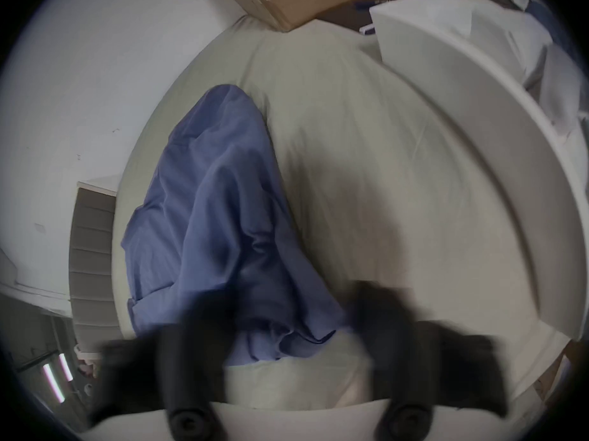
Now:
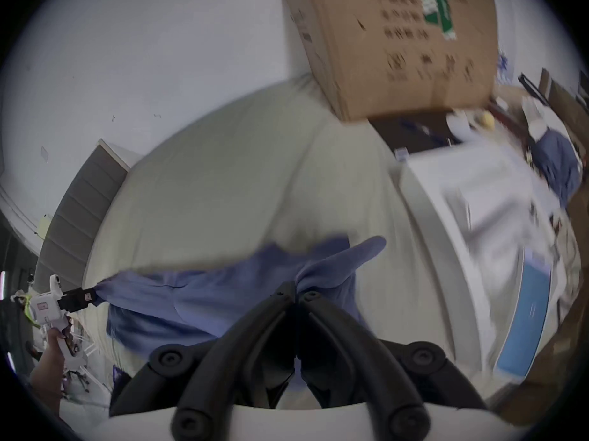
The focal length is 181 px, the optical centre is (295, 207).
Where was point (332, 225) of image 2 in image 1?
[294, 142]
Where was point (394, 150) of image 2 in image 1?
[358, 29]
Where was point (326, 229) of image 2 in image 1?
[287, 151]
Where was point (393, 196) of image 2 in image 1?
[378, 72]
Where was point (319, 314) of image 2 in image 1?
on the gripper
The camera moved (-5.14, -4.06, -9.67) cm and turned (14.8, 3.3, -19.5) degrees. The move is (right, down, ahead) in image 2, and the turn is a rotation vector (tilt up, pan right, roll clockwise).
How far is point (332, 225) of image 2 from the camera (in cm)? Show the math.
In image 1: (294, 142)
Lens distortion: small
Corrected for the turn = (294, 142) rotated by (-14.8, -3.3, 19.5) degrees = (297, 192)
Disparity in x = 297 − 332 = -35 px
Pixels from centre = 297 − 295 = 2 px
Depth = (focal length × move right − pixels from centre × move ahead) / disparity = (181 × (-5.14) − 2 × (-9.67)) / (-35) = (-930.34 − (-19.34)) / (-35) = -911 / (-35) = 26.0 cm
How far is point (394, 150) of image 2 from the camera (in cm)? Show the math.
In image 1: (358, 29)
Lens distortion: too large to triangulate
Estimated depth ≈ 30.2 cm
